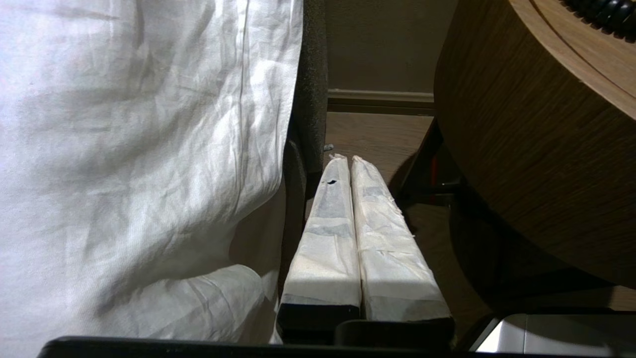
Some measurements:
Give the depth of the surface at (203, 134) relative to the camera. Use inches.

about 7.0 inches

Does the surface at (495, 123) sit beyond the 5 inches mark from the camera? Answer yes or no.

yes

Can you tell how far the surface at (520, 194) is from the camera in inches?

about 10.4 inches

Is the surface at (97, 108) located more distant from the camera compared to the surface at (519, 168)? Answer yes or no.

no

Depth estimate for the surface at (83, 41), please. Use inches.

about 5.2 inches

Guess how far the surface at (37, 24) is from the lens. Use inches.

about 4.8 inches

